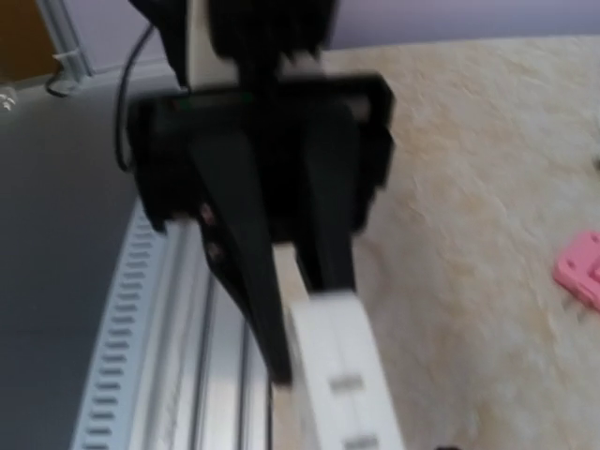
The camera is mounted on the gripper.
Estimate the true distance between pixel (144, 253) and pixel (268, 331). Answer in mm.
285

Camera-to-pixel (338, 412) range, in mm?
89

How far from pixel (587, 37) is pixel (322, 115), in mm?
636

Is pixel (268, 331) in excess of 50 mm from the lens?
Yep

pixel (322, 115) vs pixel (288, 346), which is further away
pixel (322, 115)

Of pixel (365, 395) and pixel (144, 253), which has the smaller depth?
pixel (365, 395)

